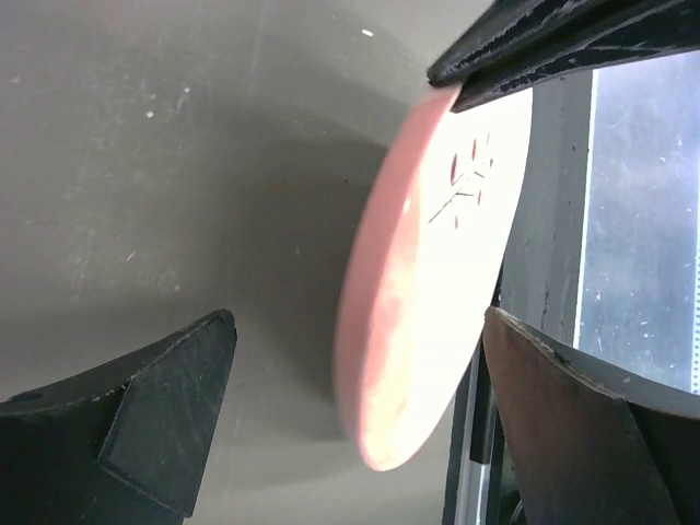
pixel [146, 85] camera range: 7.2 in.
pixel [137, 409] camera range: 3.3 in.
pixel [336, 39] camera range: 9.6 in.
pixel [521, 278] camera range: 13.8 in.
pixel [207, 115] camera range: 7.8 in.
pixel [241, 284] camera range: 8.2 in.
